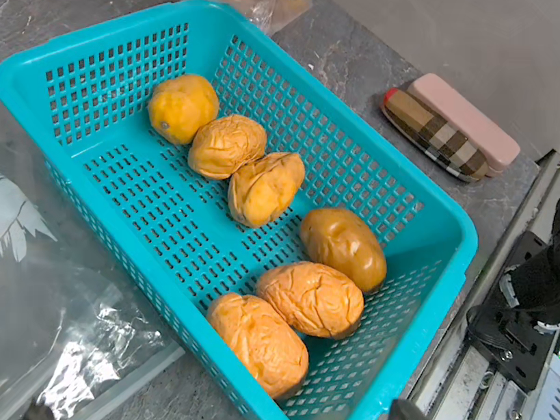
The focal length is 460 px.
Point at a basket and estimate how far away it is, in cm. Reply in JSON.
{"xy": [76, 87], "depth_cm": 41.1}
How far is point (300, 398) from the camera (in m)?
0.34
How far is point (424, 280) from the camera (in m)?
0.37
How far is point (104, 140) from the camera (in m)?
0.47
